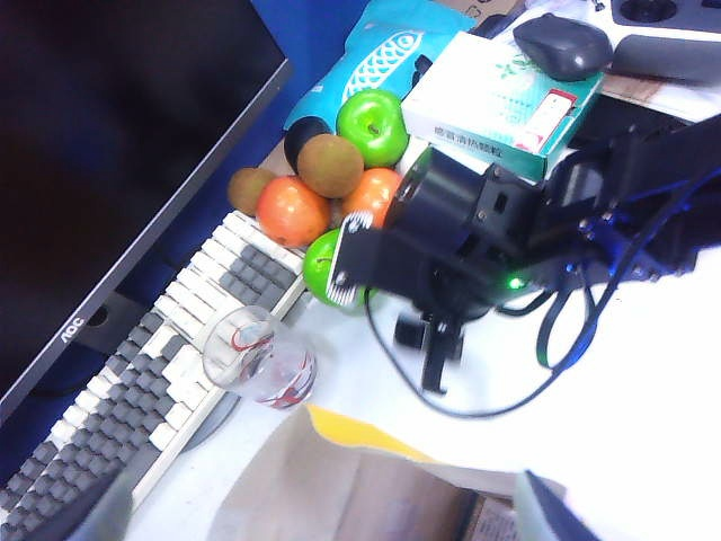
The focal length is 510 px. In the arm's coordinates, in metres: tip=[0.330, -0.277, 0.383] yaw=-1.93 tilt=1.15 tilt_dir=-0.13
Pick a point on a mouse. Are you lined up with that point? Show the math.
Mouse: pixel (571, 50)
Spot straight below the gripper: below the image
Offset right in the image ≈ 0.087 m
Offset up in the image ≈ 0.378 m
Image right, in the arm's axes = (cos(yaw), sin(yaw)) = (cos(-1.93), sin(-1.93)) = (-0.352, -0.936)
Image up, in the arm's axes = (-sin(yaw), cos(yaw)) = (0.936, -0.352)
Move = offset right × image right + offset up × image up = 0.087 × (-0.352, -0.936) + 0.378 × (0.936, -0.352) = (0.323, -0.214) m
Goal = tip + move = (0.330, -0.277) + (0.323, -0.214) = (0.653, -0.491) m
Length of the move = √(0.323² + (-0.214)²) = 0.387 m
Lined up (within 0.02 m)? 0.387 ≥ 0.02, so no
